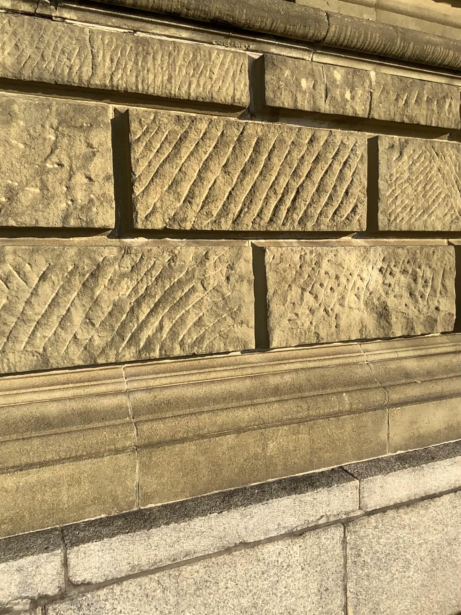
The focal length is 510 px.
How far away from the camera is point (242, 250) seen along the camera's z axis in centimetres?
211

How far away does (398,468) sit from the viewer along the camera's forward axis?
2232 millimetres

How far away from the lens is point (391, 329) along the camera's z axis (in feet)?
8.24

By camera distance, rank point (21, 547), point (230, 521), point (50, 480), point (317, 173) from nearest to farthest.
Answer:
point (21, 547) < point (50, 480) < point (230, 521) < point (317, 173)

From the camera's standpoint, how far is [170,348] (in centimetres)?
202

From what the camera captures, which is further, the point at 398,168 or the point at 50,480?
the point at 398,168

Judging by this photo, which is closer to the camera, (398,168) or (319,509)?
(319,509)

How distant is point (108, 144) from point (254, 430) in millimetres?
1243

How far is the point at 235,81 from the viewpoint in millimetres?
2072

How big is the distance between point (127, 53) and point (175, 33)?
245mm

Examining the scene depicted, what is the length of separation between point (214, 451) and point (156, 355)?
0.44m

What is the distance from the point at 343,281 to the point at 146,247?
3.09 ft

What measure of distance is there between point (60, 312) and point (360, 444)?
1.43 meters

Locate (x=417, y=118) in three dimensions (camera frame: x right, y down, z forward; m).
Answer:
(0.90, -0.88, 2.45)

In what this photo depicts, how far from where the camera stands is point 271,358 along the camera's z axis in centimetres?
227

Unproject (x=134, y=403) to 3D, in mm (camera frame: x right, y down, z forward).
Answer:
(-363, 392, 1947)

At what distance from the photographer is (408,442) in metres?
2.42

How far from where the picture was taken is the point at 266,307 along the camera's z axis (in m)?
2.20

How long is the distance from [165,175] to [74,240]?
427 mm

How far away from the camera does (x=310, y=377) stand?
2.30 m

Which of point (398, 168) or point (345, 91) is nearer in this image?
point (345, 91)

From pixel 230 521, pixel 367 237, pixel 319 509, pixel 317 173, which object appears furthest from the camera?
pixel 367 237

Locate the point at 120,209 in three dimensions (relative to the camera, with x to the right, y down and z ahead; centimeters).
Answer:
(-42, -36, 198)
